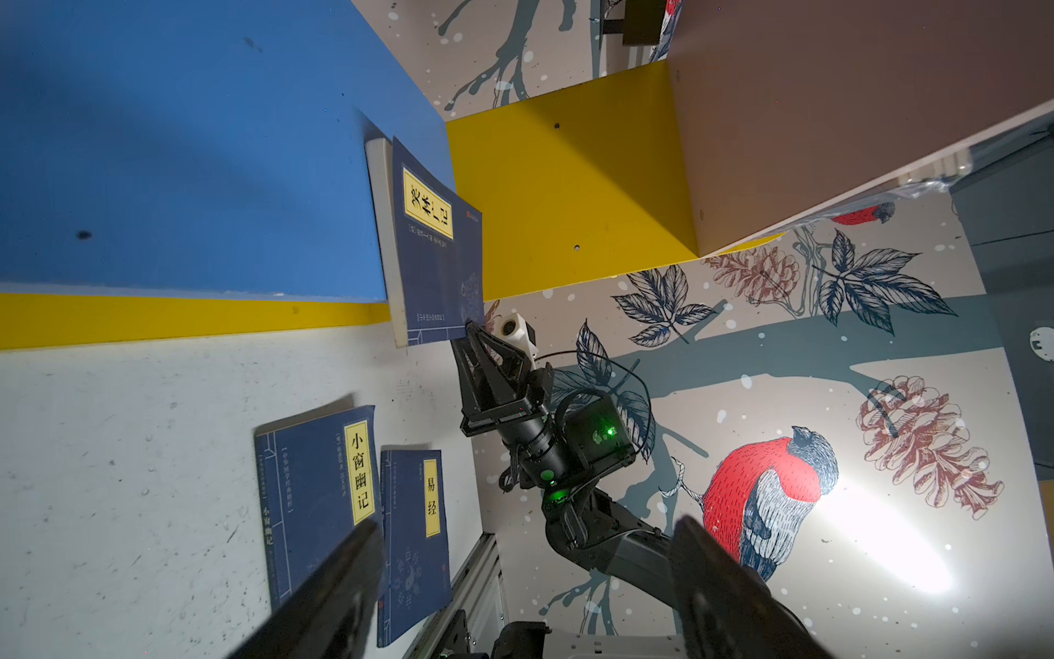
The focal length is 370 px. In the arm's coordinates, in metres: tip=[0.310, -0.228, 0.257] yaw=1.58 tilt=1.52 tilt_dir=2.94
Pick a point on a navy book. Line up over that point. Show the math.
Navy book: pixel (316, 465)
Going straight down, the gripper lands at: (179, 582)
Offset right in the image ≈ 0.151 m
Offset up in the image ≈ 0.145 m
Image right, in the arm's axes = (cos(yaw), sin(yaw)) = (cos(1.58), sin(1.58)) = (-0.009, 1.000)
Image up, in the arm's axes = (-sin(yaw), cos(yaw)) = (-1.000, -0.009)
Move = offset right × image right + offset up × image up = 0.151 × (-0.009, 1.000) + 0.145 × (-1.000, -0.009) = (-0.146, 0.150) m
Goal = tip + move = (0.310, -0.228) + (-0.146, 0.150) = (0.164, -0.078) m
Length of the move = √((-0.146)² + 0.150²) = 0.209 m
Lined up already (within 0.02 m)? 0.209 ≥ 0.02, so no
